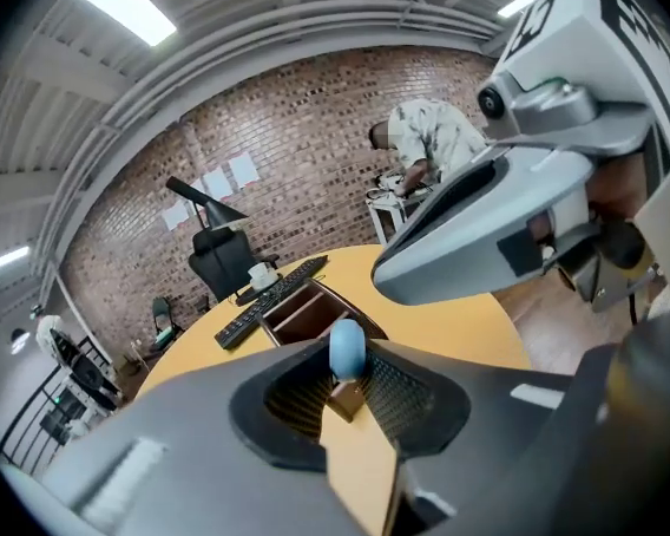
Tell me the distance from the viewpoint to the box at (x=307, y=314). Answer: Roughly 0.26 m.
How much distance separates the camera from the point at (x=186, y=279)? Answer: That's 1.78 m.
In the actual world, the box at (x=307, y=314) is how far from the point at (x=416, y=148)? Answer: Close to 0.97 m.
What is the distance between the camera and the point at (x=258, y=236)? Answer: Somewhere near 1.72 m.
